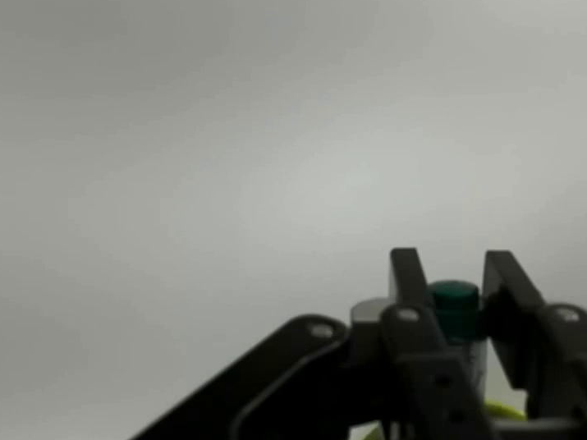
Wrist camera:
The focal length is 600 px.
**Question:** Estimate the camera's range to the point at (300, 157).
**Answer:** Roughly 0.302 meters

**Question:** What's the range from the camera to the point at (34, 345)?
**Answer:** Roughly 0.298 meters

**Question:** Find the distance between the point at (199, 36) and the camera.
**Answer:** Roughly 0.323 meters

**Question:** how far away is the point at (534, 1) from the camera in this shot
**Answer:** Roughly 0.304 meters

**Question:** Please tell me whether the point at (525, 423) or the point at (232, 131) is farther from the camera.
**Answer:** The point at (232, 131)

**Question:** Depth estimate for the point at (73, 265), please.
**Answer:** Roughly 0.304 meters

